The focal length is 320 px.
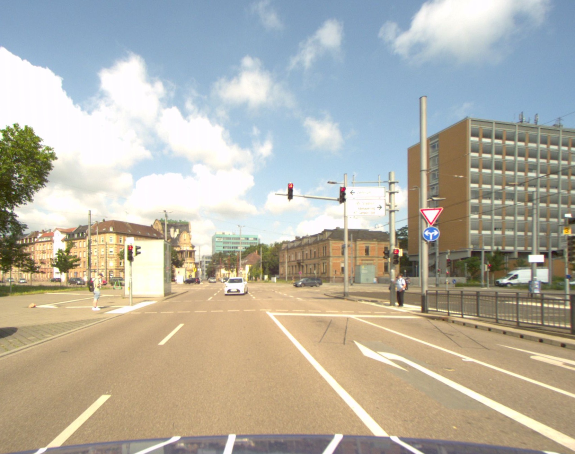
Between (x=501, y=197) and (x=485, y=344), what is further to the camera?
(x=501, y=197)

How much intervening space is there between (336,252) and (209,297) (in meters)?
60.2

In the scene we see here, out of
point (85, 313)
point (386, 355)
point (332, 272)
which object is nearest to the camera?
point (386, 355)

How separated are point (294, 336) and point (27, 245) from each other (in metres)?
26.9

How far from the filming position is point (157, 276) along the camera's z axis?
826 inches

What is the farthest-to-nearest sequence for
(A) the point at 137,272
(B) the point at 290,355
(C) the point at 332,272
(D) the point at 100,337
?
1. (C) the point at 332,272
2. (A) the point at 137,272
3. (D) the point at 100,337
4. (B) the point at 290,355

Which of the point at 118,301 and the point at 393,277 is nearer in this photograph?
the point at 118,301

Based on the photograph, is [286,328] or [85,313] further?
[85,313]

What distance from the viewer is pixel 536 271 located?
49447 millimetres

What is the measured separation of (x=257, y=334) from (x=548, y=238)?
101 m

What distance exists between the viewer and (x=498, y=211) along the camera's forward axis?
3298 inches

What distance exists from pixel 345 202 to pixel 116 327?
37.0 ft

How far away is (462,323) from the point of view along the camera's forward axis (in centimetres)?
1184

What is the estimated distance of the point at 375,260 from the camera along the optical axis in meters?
82.7

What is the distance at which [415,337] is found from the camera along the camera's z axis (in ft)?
29.6

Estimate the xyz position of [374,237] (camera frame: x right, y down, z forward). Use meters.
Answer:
(20.52, 3.31, 83.36)

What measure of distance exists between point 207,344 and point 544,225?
10214 centimetres

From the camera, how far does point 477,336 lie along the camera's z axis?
9.69 meters

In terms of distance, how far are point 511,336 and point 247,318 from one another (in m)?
7.79

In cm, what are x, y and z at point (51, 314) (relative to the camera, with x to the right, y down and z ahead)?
(-1080, 388, 1236)

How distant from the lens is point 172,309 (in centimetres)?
1424

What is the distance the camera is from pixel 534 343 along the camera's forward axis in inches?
336

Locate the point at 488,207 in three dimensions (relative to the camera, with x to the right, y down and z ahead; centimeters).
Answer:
(4430, -335, 8263)
